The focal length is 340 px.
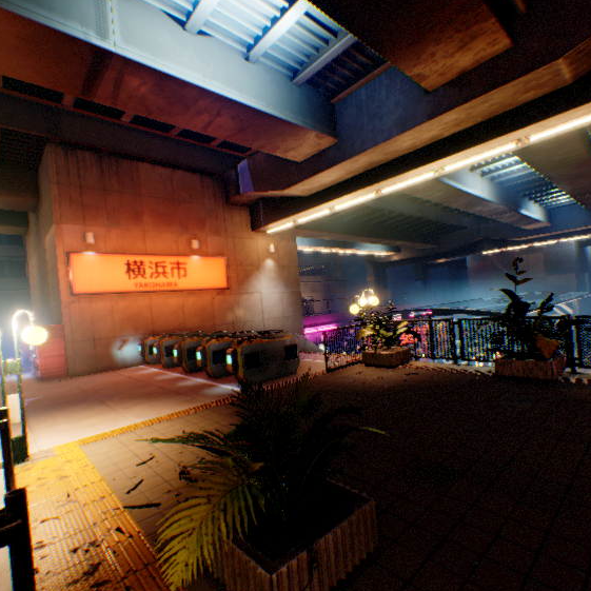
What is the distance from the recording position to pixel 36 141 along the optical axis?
45.1 feet

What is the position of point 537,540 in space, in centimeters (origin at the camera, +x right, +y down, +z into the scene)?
(191, 193, 257)

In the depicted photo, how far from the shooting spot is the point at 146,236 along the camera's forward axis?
1498 cm

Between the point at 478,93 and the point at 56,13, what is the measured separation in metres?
9.43

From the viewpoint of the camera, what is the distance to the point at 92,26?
23.3 feet

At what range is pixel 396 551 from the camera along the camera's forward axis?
2.59m

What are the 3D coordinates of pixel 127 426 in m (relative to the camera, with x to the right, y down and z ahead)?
(-3.13, 2.45, 6.24)

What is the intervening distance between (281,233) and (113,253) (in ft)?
30.8

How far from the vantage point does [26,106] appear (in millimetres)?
12611

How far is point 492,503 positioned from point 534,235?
1555 inches

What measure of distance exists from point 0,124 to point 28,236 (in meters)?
10.6

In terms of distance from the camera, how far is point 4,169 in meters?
14.7

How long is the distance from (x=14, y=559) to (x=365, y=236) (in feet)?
104

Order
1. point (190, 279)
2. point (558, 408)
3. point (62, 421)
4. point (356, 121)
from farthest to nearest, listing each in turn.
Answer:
point (190, 279) > point (356, 121) > point (62, 421) > point (558, 408)

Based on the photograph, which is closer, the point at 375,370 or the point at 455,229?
the point at 375,370

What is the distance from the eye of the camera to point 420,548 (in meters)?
2.60

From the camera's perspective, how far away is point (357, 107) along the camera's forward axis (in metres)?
11.4

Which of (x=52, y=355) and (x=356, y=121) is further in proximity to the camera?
(x=52, y=355)

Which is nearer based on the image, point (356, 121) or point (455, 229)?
point (356, 121)

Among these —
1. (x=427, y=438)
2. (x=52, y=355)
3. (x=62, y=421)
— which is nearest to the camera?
(x=427, y=438)

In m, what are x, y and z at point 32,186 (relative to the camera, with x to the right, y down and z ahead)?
(-11.75, -4.82, 15.30)

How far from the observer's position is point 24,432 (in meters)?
5.05

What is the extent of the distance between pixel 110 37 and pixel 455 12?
7174mm
